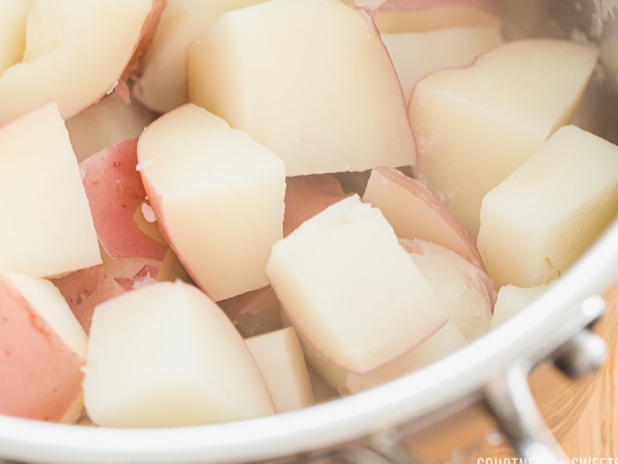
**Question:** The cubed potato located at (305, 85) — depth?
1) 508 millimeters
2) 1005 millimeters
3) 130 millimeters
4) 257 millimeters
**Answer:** 4

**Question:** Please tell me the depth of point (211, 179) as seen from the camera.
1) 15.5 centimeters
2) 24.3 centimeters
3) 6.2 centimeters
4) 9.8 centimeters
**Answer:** 2

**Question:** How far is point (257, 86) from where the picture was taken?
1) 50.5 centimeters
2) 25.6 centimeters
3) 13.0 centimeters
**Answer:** 2

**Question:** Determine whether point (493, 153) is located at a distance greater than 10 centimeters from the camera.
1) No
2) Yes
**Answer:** 2

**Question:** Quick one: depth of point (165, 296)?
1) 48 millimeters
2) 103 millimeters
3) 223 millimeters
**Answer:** 3

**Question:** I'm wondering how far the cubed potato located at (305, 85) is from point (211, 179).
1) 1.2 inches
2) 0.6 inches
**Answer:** 1

